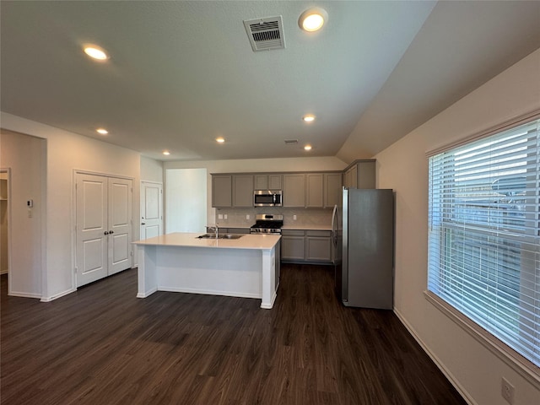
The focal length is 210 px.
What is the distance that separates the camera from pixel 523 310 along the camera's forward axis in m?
1.29

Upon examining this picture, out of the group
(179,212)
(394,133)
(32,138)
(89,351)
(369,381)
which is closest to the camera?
(369,381)

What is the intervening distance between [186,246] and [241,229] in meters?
2.32

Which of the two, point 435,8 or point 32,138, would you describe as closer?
point 435,8

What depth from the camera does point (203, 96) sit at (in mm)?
2277

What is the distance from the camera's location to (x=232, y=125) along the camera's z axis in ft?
10.4

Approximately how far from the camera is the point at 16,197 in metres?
3.38

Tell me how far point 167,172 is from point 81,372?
16.5 feet

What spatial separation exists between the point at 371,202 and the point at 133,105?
3329 millimetres

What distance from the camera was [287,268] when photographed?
489 cm

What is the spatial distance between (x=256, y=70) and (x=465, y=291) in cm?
254

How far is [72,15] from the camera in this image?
1.31 meters

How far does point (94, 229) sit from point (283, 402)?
4250mm

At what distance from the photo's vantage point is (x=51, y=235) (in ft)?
10.8

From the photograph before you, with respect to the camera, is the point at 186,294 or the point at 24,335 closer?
the point at 24,335

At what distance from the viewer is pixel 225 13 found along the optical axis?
1.26 meters

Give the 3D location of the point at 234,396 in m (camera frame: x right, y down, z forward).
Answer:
(-0.28, 1.52, 1.66)

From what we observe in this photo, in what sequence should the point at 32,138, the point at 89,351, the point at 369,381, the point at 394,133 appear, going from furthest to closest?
the point at 32,138
the point at 394,133
the point at 89,351
the point at 369,381

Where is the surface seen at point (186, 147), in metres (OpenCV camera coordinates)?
(-1.74, -1.16, 4.45)

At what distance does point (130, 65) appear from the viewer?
69.5 inches

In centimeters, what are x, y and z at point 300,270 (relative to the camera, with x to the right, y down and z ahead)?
(69, 153, 477)

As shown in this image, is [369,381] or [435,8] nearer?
[435,8]

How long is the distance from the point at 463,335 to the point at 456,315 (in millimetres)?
143
